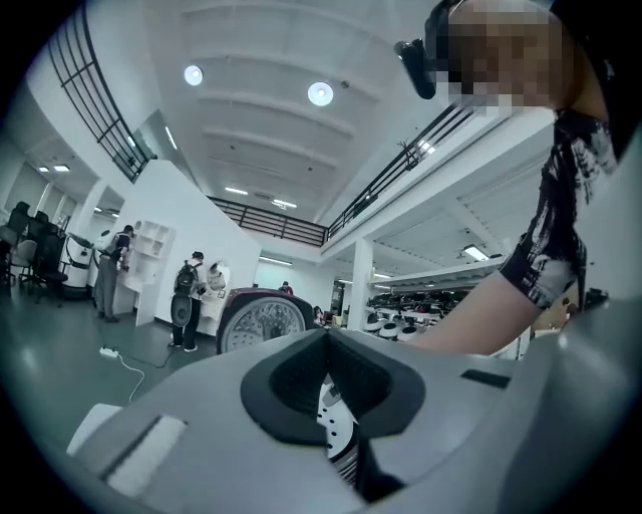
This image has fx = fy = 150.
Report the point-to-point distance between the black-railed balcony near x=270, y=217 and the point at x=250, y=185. roughly 11.5 ft
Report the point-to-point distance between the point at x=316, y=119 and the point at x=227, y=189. roughly 19.7 ft
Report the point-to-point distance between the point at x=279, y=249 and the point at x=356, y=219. roughly 8.5 ft
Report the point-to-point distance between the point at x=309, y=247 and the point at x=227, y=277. roughly 9.0 ft
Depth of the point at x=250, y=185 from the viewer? Estimated at 22.4 ft.
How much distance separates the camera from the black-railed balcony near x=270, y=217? Depth: 16.1 ft.
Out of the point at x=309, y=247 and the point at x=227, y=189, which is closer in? The point at x=309, y=247 is closest.
